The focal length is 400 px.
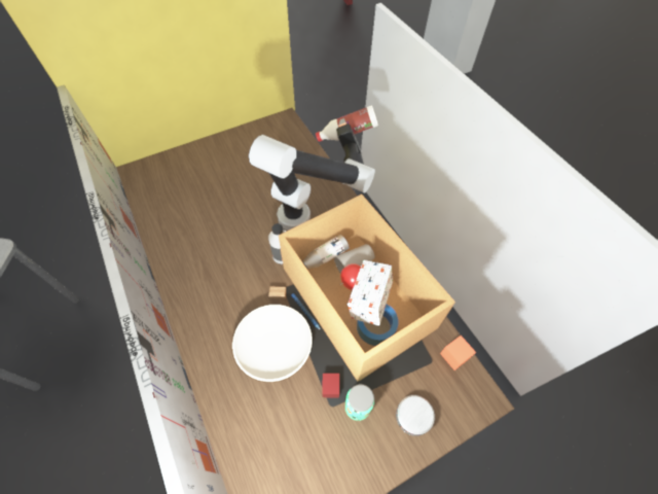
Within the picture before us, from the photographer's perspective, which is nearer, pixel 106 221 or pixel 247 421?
pixel 106 221

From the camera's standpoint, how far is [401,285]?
1108 mm

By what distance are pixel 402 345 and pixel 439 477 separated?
78.9 centimetres

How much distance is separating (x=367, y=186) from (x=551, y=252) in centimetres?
56.3

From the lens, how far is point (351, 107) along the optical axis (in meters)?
2.51

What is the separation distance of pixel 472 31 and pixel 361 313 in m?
2.25

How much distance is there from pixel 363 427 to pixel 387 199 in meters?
1.23

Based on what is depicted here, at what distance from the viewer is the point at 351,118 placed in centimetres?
128.1

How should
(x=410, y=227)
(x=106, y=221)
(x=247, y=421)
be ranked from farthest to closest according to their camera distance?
(x=410, y=227) > (x=247, y=421) > (x=106, y=221)

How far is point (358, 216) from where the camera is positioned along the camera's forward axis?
1.15 metres

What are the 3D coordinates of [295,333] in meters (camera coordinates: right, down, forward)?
(-0.088, 0.229, 1.043)

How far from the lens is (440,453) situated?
906mm

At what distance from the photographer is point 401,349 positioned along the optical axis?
99.2cm

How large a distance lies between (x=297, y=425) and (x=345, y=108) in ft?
6.70

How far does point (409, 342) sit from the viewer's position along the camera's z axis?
3.216 ft

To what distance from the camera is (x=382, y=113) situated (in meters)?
1.66

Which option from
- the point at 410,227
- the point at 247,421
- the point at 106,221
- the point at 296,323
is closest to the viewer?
the point at 106,221

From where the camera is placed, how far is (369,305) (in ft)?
2.98

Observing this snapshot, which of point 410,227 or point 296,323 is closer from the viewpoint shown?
point 296,323

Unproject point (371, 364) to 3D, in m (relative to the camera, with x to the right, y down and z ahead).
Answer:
(0.099, 0.274, 0.922)

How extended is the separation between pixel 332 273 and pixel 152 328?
0.50m

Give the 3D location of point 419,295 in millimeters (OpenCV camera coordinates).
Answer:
(238, 128, 1036)
